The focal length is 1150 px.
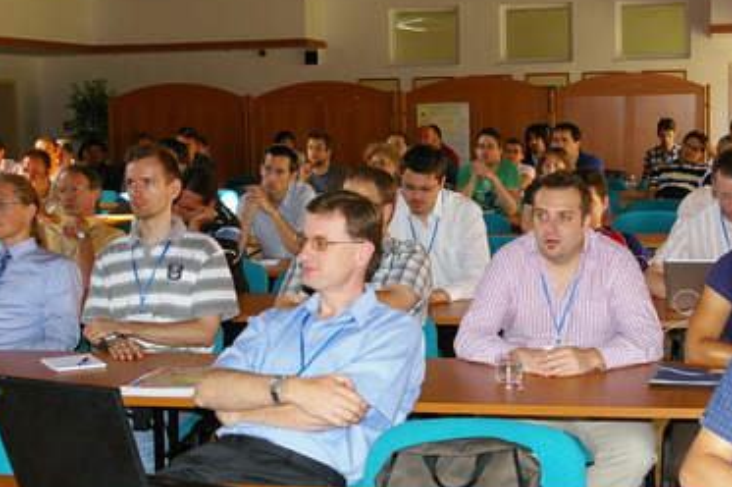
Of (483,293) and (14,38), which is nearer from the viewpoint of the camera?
(483,293)

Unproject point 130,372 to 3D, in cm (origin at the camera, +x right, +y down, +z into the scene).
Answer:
(-81, 44, 399)

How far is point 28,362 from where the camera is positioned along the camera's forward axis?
424 cm

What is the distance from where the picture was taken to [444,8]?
17796 mm

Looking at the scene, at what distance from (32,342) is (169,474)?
6.01 feet

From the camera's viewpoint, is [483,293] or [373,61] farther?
[373,61]

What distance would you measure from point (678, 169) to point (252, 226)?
4398 mm

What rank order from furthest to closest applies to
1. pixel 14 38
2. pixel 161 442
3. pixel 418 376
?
pixel 14 38 > pixel 161 442 > pixel 418 376

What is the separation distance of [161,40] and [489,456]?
1610 cm

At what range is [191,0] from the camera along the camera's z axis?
17.8 metres

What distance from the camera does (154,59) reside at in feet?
61.7

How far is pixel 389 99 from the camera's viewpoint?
17457mm

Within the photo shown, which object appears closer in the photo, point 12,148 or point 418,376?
point 418,376

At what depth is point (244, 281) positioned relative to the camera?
5.93 metres

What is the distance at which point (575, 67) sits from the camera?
17272 millimetres

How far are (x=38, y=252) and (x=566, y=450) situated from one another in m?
2.67

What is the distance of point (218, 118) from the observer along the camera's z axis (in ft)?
59.7

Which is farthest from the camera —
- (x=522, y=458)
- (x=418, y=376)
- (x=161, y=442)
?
(x=161, y=442)

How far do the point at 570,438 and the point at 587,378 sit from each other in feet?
3.25

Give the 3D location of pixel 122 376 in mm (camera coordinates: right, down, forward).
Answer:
(-820, 447, 3925)

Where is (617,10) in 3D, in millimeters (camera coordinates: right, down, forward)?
(3719, -3442, 17030)

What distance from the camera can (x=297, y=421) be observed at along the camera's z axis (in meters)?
3.06

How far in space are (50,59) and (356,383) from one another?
17534 mm
